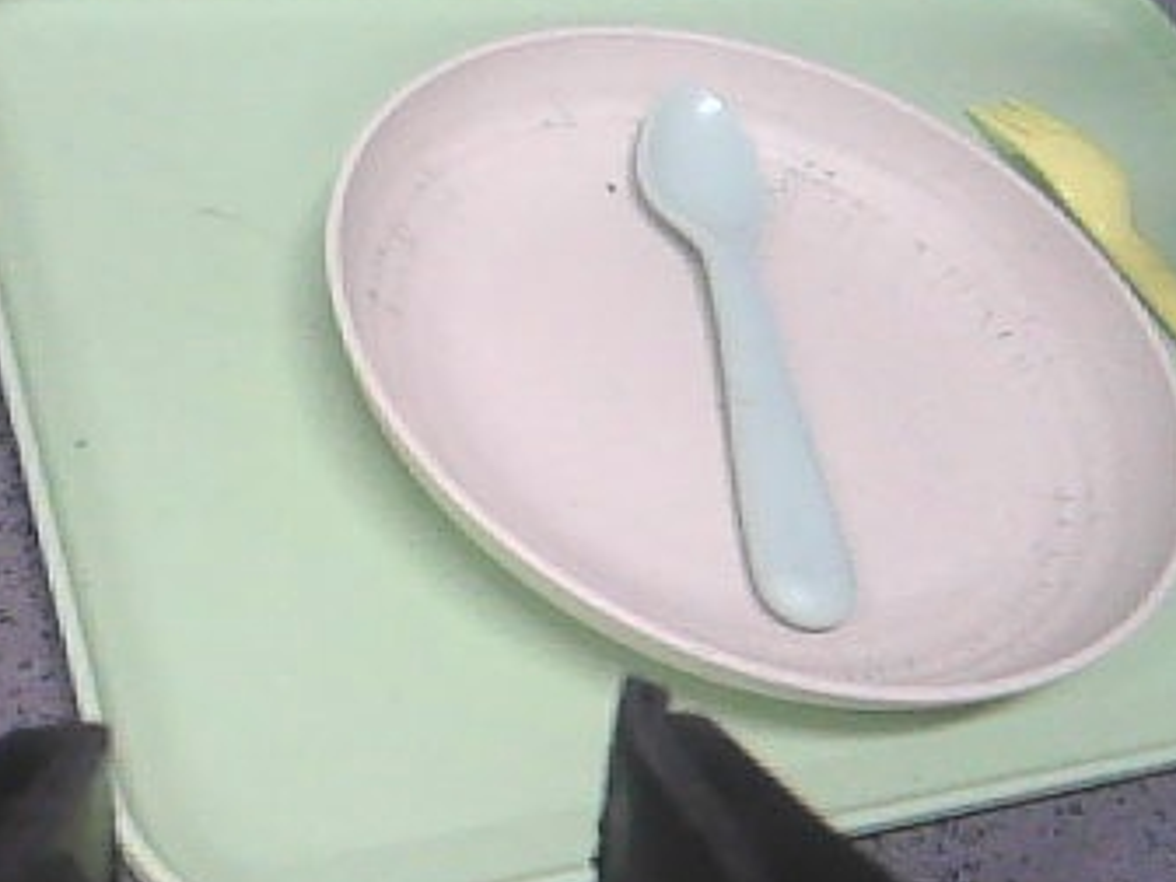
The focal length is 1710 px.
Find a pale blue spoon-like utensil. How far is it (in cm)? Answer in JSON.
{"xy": [698, 176], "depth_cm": 43.6}
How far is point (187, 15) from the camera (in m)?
0.451
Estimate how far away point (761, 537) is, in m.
0.363
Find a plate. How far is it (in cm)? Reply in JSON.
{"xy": [995, 404], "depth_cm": 41.3}
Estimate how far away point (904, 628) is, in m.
0.361
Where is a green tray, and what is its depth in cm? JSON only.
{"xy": [358, 719], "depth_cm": 32.4}
